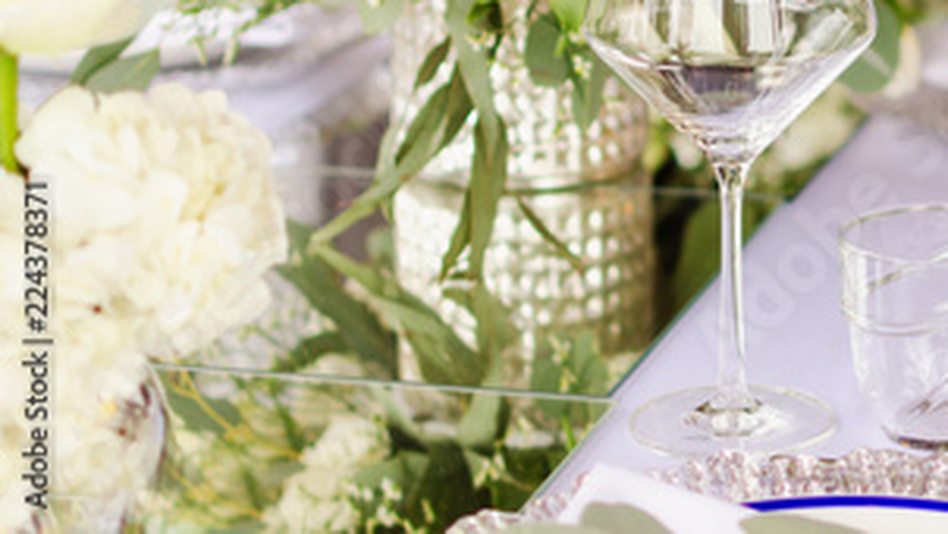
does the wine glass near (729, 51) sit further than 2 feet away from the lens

yes

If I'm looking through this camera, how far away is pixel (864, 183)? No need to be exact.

about 5 feet

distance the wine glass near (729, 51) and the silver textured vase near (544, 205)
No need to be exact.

about 1 foot

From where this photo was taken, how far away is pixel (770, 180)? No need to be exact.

about 6 feet

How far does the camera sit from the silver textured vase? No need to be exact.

about 5 feet

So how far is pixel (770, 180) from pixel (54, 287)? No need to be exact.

about 2 feet

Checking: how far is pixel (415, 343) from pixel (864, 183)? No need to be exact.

about 1 foot

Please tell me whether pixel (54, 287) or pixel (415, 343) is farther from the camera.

pixel (415, 343)

